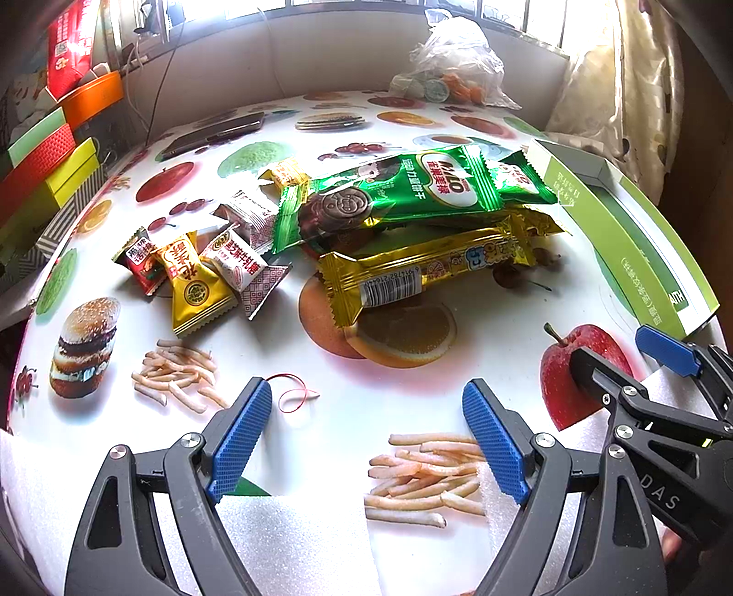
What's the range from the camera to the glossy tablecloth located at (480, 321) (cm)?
14
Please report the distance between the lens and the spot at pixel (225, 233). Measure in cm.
15
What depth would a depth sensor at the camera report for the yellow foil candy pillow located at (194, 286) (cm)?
13
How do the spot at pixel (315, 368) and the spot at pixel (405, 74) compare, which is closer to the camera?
spot at pixel (315, 368)
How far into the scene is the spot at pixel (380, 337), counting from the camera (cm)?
13
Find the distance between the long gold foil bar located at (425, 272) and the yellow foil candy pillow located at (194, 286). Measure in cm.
12
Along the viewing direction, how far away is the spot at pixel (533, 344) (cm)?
13
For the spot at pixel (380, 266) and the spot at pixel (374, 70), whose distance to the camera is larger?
spot at pixel (374, 70)
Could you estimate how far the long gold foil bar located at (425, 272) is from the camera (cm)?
13
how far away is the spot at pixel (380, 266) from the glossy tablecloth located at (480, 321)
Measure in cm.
6
